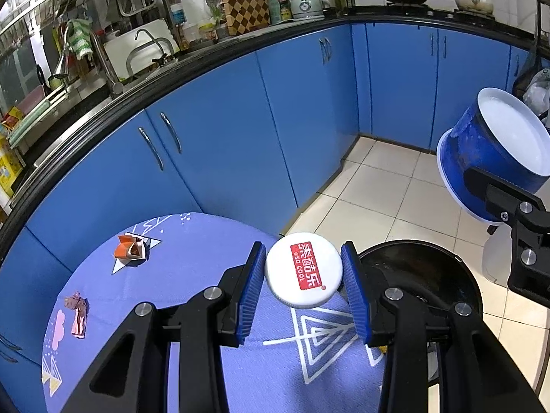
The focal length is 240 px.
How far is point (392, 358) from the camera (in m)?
0.05
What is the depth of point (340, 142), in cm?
122.3
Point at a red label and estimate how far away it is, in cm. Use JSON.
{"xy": [307, 271], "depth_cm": 11.0}
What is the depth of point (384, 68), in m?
1.07
